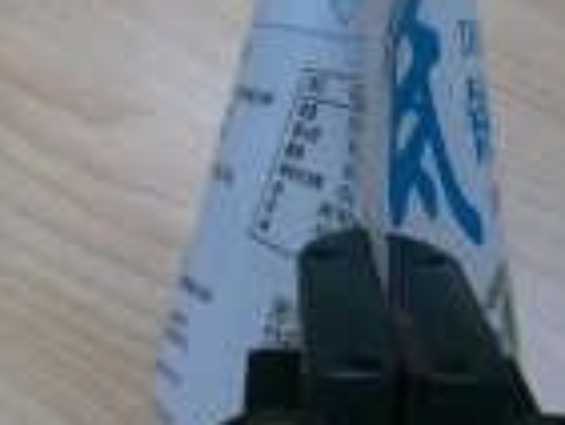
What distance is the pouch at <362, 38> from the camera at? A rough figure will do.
12 centimetres

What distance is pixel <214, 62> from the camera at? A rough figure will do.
27 centimetres

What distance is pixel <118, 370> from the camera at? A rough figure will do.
23 centimetres

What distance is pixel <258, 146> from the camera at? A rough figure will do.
14 centimetres

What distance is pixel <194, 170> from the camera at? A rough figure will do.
25 centimetres

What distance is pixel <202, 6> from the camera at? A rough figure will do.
28 centimetres

